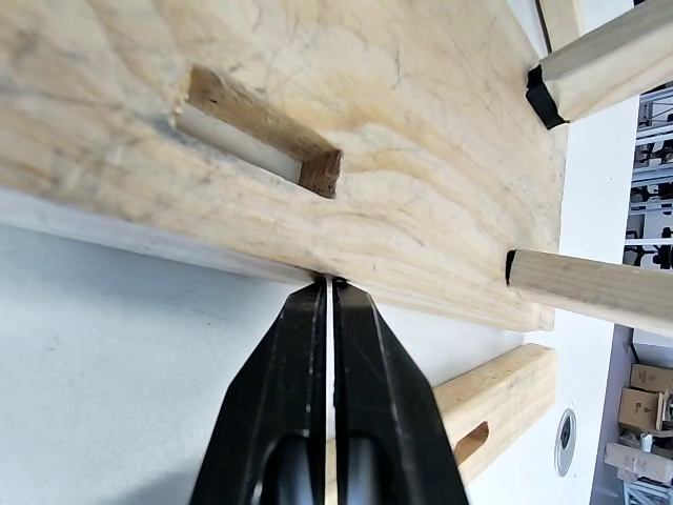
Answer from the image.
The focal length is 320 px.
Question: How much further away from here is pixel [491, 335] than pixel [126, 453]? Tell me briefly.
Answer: It's 11.8 centimetres deeper.

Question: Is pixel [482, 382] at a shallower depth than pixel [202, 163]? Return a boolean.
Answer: false

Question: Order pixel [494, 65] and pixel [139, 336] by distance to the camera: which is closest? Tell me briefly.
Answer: pixel [139, 336]

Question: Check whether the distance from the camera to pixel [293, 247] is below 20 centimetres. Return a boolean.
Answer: true

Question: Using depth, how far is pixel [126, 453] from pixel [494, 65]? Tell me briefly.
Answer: About 19.2 centimetres apart.

